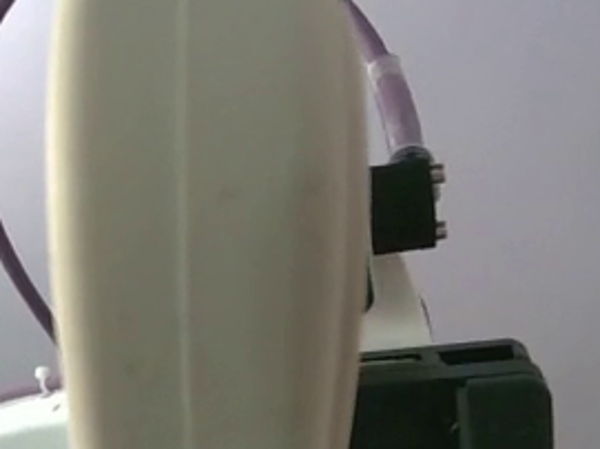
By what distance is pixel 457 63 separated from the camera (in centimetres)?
69.9

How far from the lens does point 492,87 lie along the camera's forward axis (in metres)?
0.701

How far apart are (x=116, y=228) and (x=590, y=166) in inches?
27.68

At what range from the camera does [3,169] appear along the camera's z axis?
750 mm

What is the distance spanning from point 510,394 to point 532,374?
1.0 centimetres

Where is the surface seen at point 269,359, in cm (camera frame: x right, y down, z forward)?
(-0.2, 0.8, 5.1)

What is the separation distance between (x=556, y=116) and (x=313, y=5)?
0.681 meters

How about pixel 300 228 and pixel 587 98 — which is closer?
pixel 300 228

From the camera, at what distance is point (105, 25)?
1.97 inches

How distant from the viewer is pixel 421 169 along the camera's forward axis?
8.52 inches

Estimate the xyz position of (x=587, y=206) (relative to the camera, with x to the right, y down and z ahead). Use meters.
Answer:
(0.226, -0.012, 0.718)

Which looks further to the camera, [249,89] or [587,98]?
[587,98]

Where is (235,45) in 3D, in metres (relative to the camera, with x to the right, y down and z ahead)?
(-0.004, -0.010, 0.051)

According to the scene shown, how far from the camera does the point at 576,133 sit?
70.5cm

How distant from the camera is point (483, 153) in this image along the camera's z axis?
0.715m

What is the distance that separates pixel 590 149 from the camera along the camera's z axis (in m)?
0.707

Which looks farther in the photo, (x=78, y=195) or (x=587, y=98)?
(x=587, y=98)

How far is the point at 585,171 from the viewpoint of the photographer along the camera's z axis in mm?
712

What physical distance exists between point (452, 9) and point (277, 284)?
0.668 m
